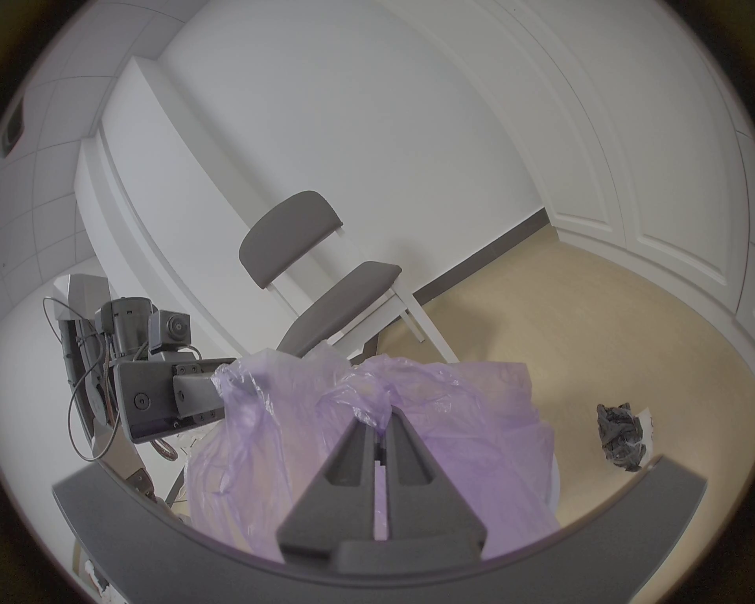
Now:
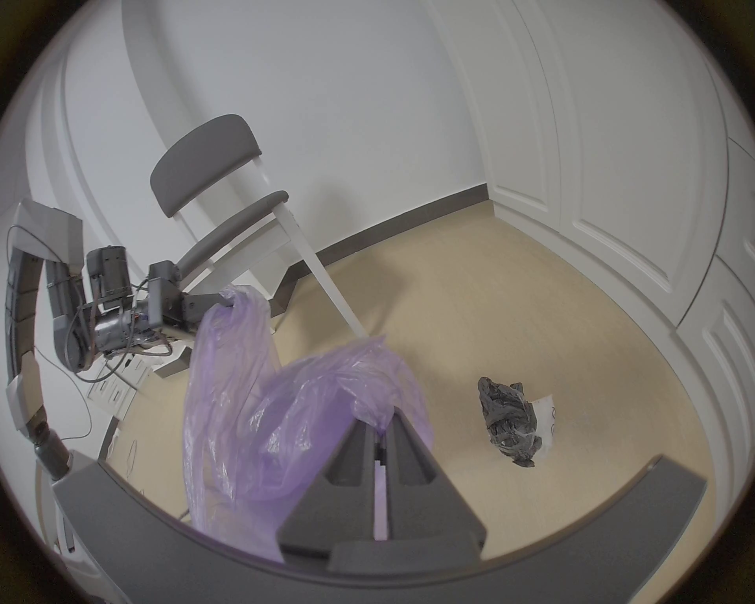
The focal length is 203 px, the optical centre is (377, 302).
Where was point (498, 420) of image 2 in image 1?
[614, 437]
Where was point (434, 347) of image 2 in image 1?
[539, 384]
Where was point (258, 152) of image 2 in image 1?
[340, 223]
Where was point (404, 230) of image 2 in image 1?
[475, 270]
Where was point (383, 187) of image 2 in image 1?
[450, 234]
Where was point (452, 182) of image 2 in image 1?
[511, 216]
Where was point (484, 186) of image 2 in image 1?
[543, 213]
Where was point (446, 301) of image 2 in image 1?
[539, 337]
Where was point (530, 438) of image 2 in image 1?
[638, 446]
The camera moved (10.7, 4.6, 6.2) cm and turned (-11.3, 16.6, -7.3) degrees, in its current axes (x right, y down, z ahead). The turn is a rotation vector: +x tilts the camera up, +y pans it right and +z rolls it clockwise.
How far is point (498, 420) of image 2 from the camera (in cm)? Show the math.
In image 1: (614, 437)
Lens distortion: too large to triangulate
Depth by eye ≈ 21.6 cm
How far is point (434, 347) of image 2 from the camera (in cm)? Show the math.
In image 1: (539, 384)
Lens distortion: too large to triangulate
Depth by eye ≈ 47.9 cm
